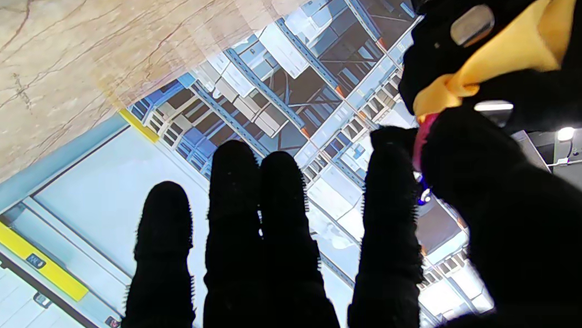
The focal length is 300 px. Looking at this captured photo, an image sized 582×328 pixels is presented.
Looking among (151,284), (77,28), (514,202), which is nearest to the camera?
(514,202)

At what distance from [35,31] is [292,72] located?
472 mm

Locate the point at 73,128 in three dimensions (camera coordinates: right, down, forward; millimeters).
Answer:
(-274, -44, 383)

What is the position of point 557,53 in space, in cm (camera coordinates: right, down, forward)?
(10.7, -4.5, 12.1)

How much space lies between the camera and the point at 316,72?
65.5 cm

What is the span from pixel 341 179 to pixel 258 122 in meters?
0.198

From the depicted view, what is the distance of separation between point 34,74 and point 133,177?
230 millimetres

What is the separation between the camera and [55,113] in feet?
1.024

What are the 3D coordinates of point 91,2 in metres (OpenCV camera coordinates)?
(-0.136, -0.109, 0.209)

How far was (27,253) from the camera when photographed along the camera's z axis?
367 mm

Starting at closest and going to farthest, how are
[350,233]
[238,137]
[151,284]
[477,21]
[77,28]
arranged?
1. [151,284]
2. [477,21]
3. [77,28]
4. [238,137]
5. [350,233]

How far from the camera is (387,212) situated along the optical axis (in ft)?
0.373

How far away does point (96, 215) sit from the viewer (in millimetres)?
410

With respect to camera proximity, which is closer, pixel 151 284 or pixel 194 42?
pixel 151 284

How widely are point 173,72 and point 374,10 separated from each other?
0.592 metres

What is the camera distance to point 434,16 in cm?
13.7

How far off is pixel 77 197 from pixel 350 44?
2.061 feet

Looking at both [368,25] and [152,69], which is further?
[368,25]

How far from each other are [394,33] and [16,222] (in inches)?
34.58

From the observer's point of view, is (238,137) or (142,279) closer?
(142,279)

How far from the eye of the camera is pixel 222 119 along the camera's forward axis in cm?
52.9

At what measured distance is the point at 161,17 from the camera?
294mm

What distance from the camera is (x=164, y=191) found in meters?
0.111
